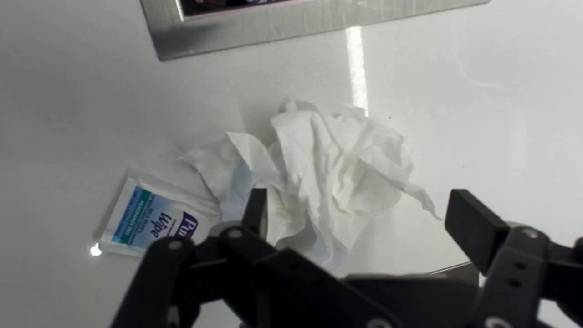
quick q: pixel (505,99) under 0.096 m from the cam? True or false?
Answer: false
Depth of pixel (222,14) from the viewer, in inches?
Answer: 6.7 in
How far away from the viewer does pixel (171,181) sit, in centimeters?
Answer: 19.5 cm
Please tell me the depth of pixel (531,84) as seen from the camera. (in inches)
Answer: 8.5 in
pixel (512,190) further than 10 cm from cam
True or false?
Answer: true
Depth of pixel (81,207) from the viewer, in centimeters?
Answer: 19.1 cm
